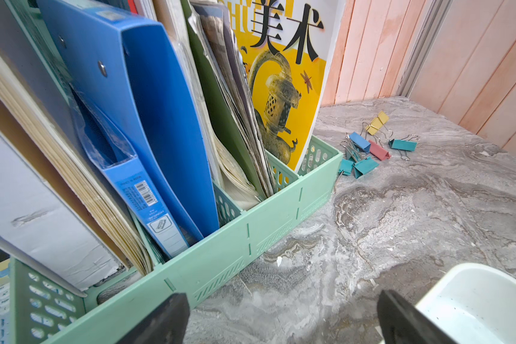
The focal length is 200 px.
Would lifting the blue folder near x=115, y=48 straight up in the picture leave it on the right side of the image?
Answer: No
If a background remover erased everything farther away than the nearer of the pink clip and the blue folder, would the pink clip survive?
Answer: No
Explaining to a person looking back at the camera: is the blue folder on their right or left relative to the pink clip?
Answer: Right
